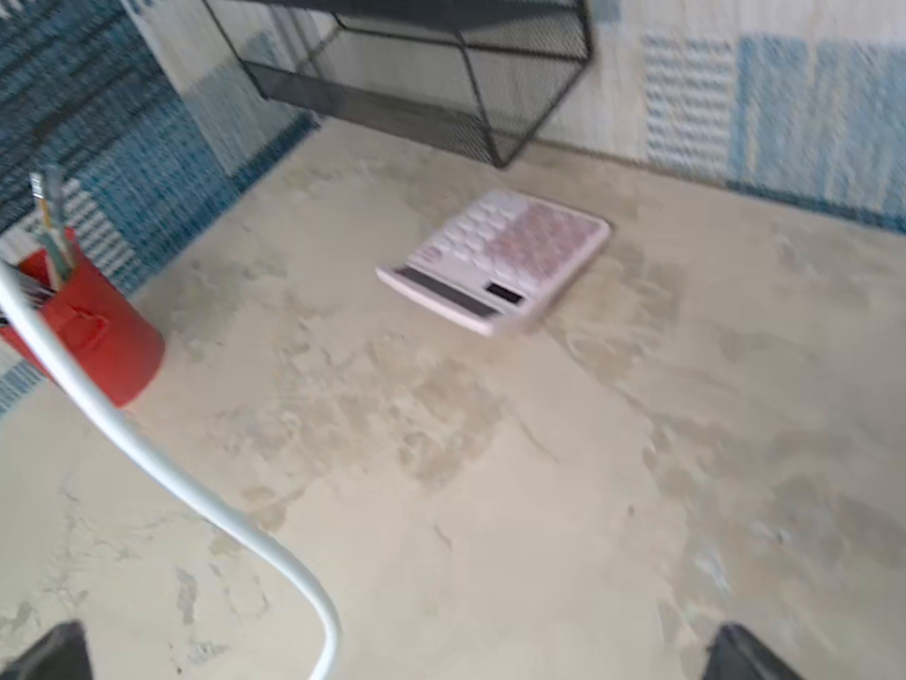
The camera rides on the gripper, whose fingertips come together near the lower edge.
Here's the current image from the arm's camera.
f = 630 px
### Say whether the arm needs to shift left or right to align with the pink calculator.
Looks like right.

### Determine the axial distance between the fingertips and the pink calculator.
That'd be 0.393m.

